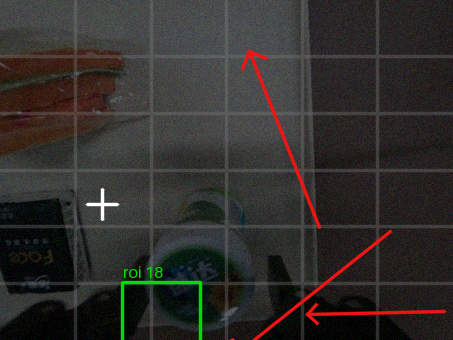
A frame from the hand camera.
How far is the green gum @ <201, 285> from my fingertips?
1.0 inches.
